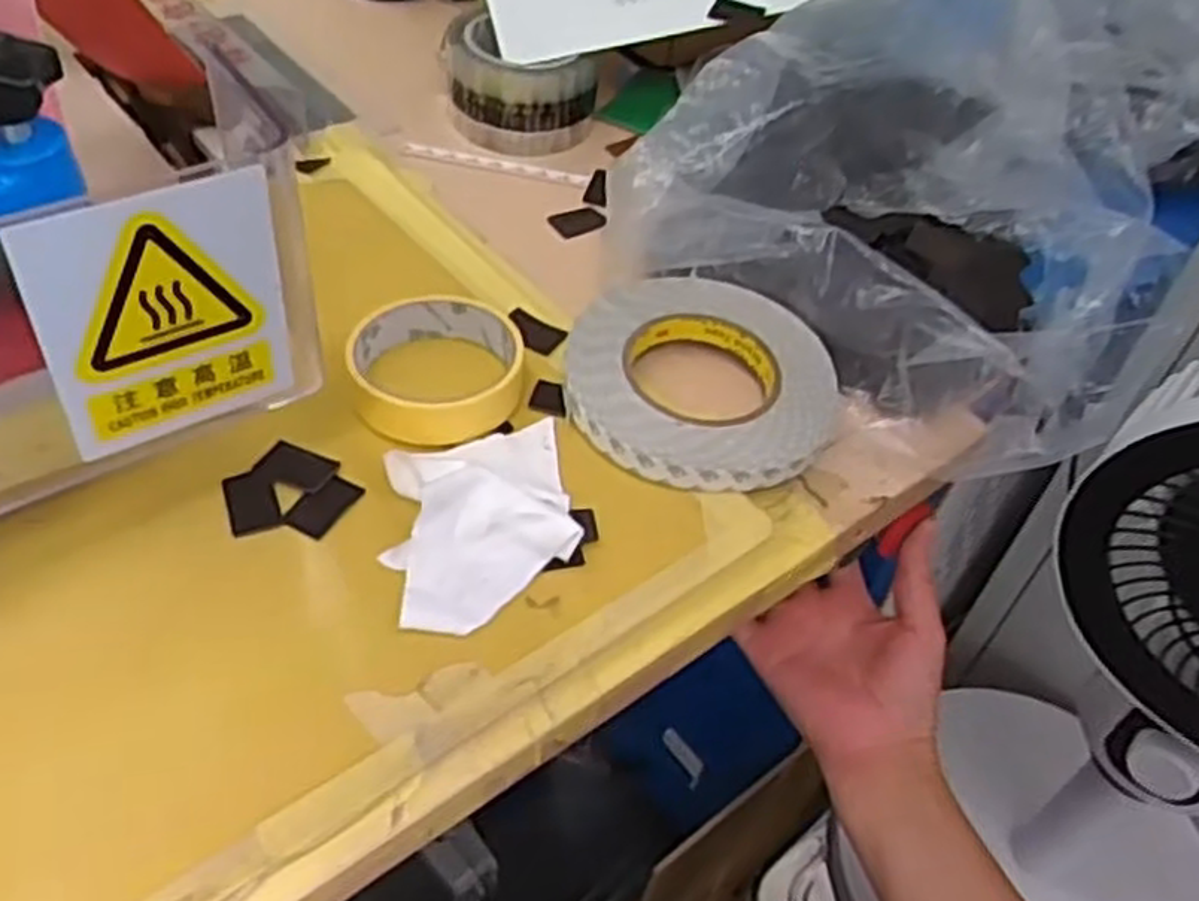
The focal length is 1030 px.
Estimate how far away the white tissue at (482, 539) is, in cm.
46.6
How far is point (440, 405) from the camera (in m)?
0.507
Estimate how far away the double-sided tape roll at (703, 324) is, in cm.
54.1
